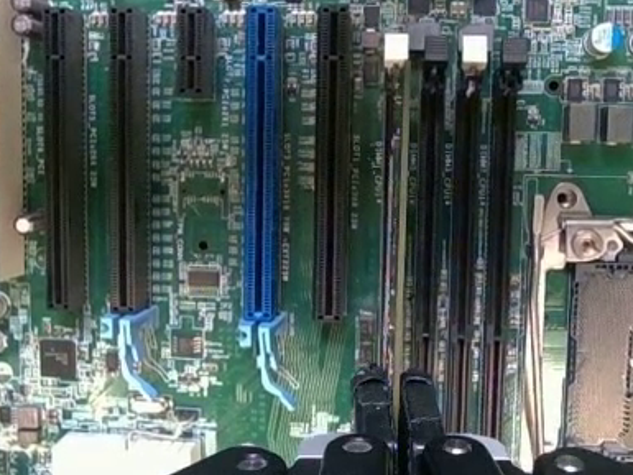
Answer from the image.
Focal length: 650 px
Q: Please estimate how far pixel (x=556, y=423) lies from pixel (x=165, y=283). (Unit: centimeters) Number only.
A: 12.5
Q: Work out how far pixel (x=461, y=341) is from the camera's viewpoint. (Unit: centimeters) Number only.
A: 18.9
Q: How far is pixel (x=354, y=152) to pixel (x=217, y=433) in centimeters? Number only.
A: 9.7
